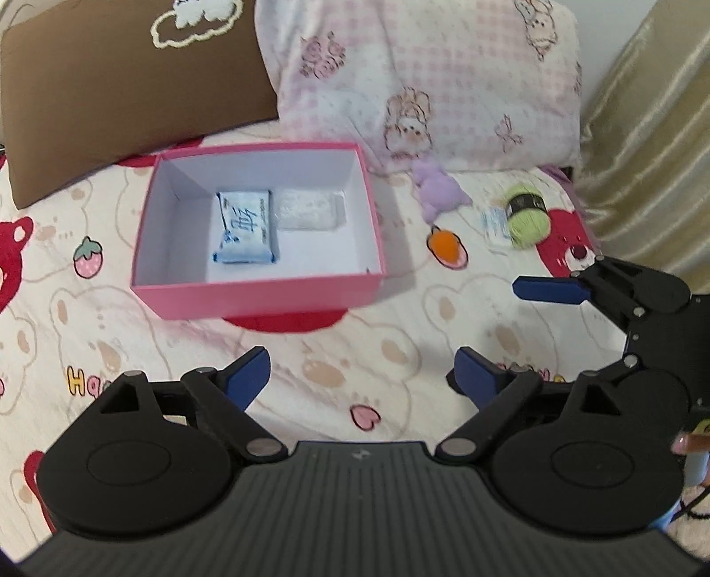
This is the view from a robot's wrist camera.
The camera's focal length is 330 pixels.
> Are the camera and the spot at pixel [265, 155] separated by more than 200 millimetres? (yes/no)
yes
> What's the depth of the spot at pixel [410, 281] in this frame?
494 millimetres
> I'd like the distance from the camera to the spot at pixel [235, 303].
374 millimetres
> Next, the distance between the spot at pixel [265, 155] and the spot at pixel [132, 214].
255 millimetres
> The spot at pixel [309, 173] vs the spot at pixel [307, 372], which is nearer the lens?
the spot at pixel [307, 372]
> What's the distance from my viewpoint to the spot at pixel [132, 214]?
447 millimetres
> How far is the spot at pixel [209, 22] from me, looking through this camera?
337 millimetres
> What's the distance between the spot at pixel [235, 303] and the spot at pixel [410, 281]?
257 millimetres
